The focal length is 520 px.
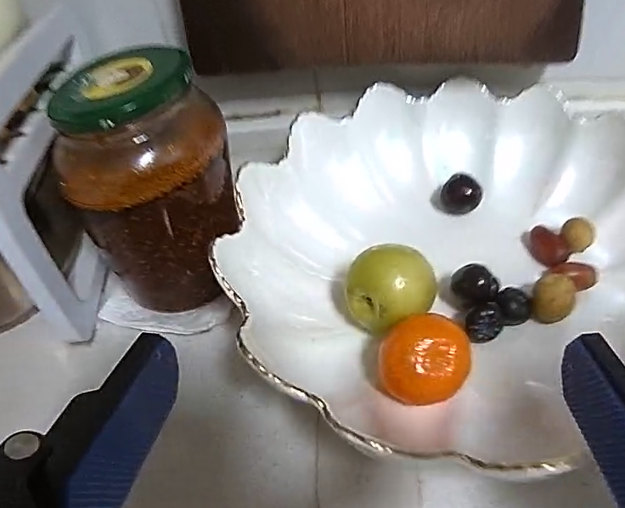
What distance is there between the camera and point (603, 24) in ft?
1.053

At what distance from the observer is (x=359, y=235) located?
0.337 meters

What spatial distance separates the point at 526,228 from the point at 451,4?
15.5 centimetres

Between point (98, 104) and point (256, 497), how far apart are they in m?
0.205

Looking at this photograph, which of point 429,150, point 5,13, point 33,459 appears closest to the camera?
point 33,459

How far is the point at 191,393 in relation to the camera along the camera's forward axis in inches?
11.27

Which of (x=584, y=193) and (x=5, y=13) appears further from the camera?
(x=584, y=193)

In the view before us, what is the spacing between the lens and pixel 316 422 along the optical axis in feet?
0.872

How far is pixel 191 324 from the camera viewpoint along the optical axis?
31.8cm

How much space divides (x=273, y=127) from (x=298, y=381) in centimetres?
23.2

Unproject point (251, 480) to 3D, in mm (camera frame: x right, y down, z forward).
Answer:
(-32, 114, 246)

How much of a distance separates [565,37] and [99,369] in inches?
14.66

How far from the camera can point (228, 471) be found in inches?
9.88

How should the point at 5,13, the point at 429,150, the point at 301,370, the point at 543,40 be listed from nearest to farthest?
the point at 301,370
the point at 5,13
the point at 543,40
the point at 429,150

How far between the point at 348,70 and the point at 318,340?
20.3cm

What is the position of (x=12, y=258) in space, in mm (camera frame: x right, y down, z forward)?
(-157, 6, 241)

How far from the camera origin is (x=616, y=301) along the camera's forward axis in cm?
27.3

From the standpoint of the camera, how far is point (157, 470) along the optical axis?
0.831 ft

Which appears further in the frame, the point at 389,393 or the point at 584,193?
the point at 584,193

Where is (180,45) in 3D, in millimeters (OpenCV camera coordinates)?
(-101, -151, 357)

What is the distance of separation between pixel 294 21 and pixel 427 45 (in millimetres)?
89

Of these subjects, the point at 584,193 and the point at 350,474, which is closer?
the point at 350,474

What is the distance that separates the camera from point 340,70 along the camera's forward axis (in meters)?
0.368
